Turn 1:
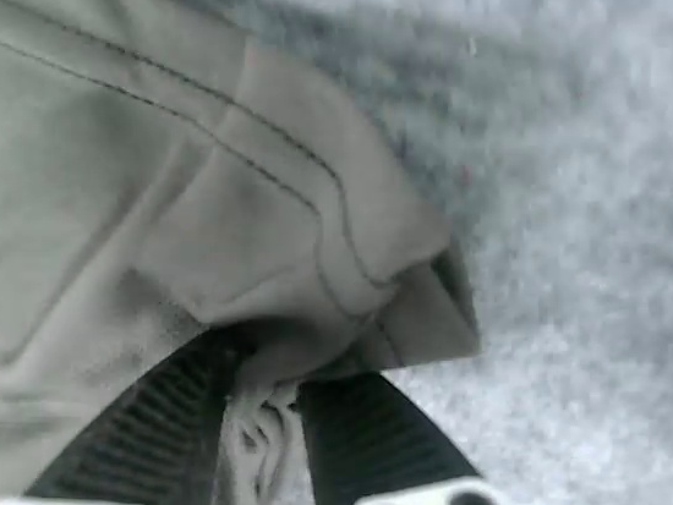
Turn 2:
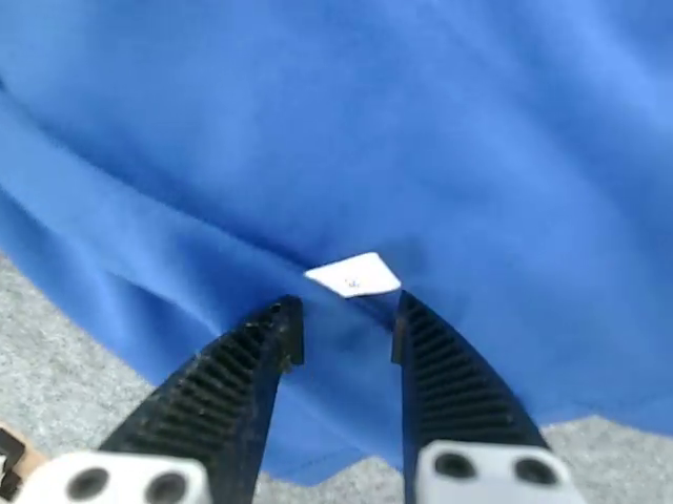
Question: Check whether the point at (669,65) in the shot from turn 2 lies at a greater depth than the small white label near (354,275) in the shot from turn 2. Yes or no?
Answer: no

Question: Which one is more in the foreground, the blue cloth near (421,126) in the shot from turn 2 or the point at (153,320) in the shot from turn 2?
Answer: the blue cloth near (421,126) in the shot from turn 2

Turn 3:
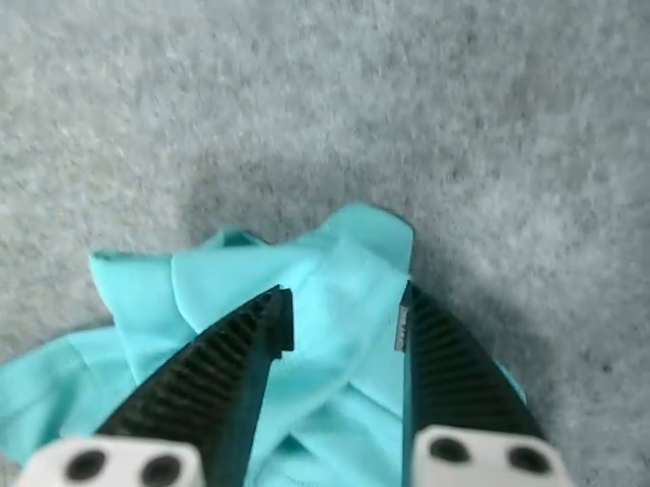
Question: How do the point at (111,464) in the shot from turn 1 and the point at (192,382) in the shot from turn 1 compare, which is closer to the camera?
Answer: the point at (111,464) in the shot from turn 1

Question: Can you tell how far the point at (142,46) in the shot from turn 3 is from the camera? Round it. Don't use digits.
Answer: seventeen centimetres

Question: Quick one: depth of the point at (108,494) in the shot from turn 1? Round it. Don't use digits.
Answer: eight centimetres

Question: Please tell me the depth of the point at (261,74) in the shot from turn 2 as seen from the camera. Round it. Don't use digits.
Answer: twelve centimetres

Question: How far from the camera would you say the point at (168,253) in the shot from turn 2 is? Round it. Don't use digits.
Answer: fourteen centimetres

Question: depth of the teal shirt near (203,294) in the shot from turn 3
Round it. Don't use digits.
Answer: sixteen centimetres

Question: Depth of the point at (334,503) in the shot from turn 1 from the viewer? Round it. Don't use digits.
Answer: eight centimetres

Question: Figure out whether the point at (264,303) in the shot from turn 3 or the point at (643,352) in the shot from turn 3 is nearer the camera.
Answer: the point at (264,303) in the shot from turn 3

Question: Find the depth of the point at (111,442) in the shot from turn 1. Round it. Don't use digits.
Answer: nine centimetres

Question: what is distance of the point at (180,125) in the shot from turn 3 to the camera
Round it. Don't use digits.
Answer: seventeen centimetres

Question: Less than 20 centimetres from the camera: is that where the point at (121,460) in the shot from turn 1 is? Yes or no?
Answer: yes

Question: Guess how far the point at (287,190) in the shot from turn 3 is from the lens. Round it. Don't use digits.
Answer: seventeen centimetres

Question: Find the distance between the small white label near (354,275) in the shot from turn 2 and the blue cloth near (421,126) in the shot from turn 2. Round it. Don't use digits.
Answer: four centimetres

